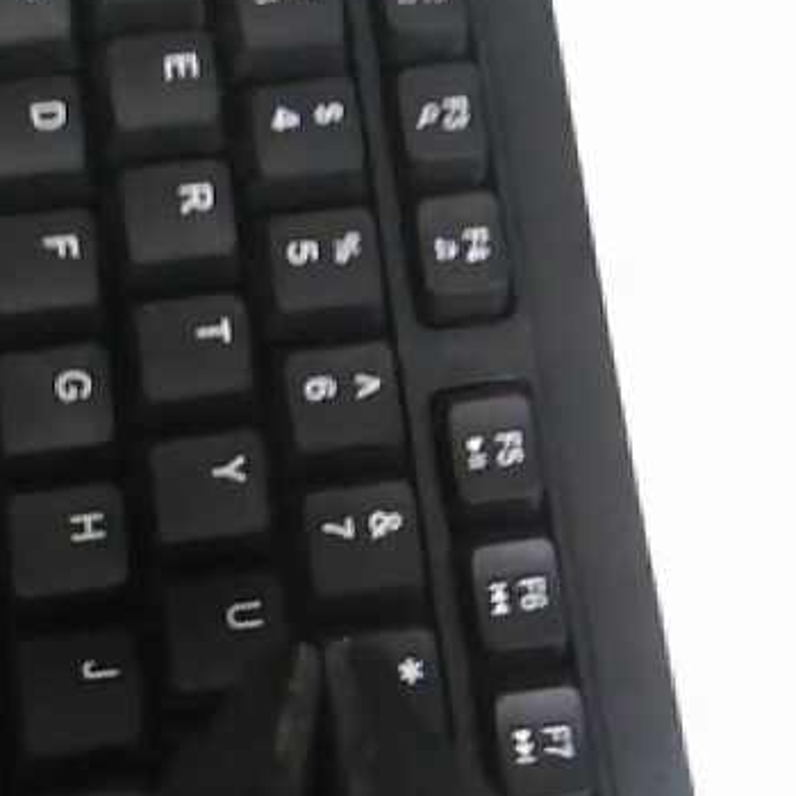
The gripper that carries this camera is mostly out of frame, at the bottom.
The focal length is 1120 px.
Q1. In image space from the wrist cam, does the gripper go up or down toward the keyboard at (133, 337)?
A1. up

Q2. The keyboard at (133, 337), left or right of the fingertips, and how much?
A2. left by 0.024 meters

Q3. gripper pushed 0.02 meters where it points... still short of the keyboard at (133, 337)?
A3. yes

